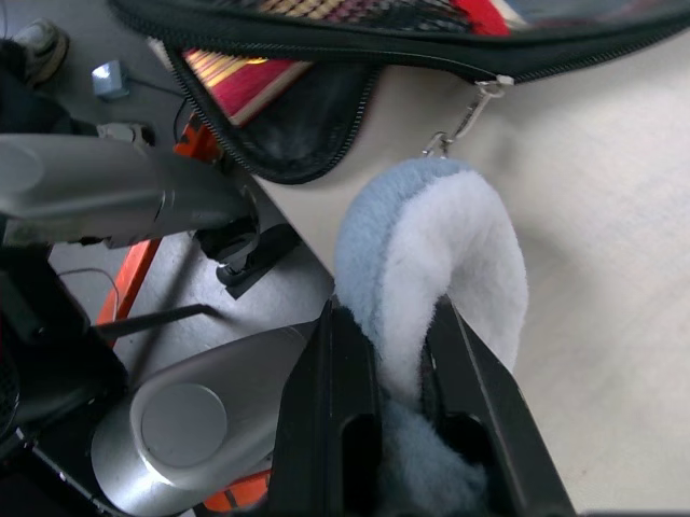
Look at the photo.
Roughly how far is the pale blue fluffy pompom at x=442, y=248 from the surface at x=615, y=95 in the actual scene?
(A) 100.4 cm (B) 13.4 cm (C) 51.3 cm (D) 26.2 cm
(B)
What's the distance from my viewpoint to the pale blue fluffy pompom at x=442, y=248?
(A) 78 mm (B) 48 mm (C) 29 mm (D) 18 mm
(A)
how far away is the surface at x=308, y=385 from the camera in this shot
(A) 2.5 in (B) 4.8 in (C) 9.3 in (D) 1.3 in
(A)
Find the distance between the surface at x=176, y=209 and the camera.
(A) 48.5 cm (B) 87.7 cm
(A)
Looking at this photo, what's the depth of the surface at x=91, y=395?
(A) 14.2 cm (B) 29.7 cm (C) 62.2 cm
(B)
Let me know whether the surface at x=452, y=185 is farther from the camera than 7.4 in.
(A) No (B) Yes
(A)
